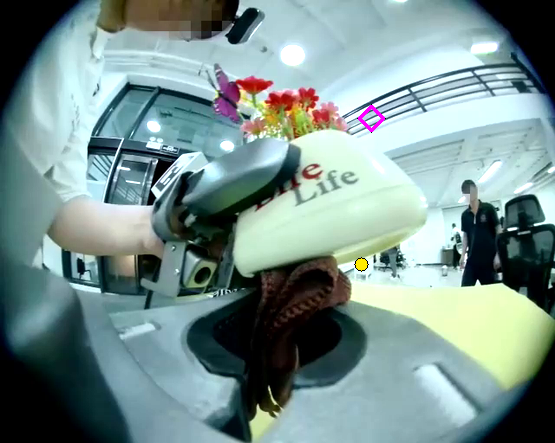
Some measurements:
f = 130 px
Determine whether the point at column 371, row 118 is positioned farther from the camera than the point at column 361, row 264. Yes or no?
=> No.
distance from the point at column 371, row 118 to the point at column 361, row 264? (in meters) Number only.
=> 4.06
